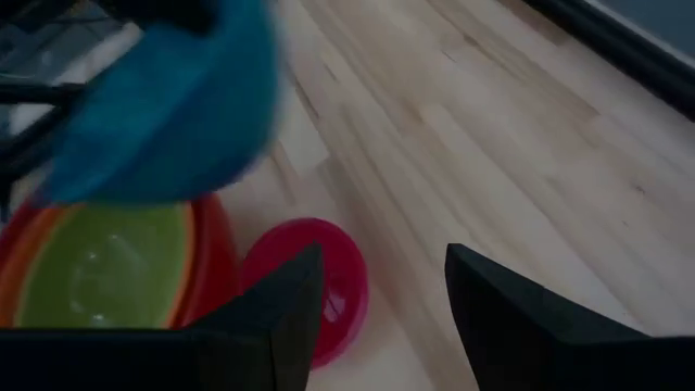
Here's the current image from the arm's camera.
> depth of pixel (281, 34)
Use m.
0.469 meters.
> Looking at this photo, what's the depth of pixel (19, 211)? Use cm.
34.8 centimeters.
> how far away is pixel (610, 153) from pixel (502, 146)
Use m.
0.080 meters.
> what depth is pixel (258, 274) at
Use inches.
11.8 inches.
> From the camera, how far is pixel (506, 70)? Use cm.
33.3 centimeters.
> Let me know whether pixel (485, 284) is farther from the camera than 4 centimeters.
Yes.
